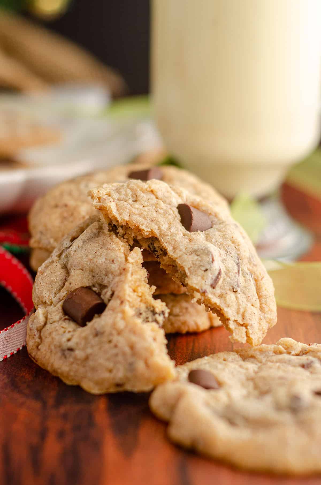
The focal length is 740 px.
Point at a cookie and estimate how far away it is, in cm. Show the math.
Pixel: (81, 206)
Edges: (28, 221), (197, 177)
Size in pixels = sqrt((197 - 28)^2 + (221 - 177)^2) = 175 px
Physical size: about 6.1 cm
Distance from the camera = focal length * physical size / size in pixels = 740 * 6.1 / 175 = 25.8 cm
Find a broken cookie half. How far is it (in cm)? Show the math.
Pixel: (195, 251)
Edges: (106, 184), (275, 319)
Size in pixels = sqrt((275 - 106)^2 + (319 - 184)^2) = 216 px
Physical size: about 6.4 cm
Distance from the camera = focal length * physical size / size in pixels = 740 * 6.4 / 216 = 21.9 cm
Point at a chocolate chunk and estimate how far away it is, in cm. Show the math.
Pixel: (83, 305)
Edges: (62, 307), (104, 302)
Size in pixels = sqrt((104 - 62)^2 + (307 - 302)^2) = 42 px
Physical size: about 1.2 cm
Distance from the camera = focal length * physical size / size in pixels = 740 * 1.2 / 42 = 21.1 cm
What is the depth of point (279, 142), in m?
0.325
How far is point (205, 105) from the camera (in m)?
0.319
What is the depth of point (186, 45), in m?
0.314
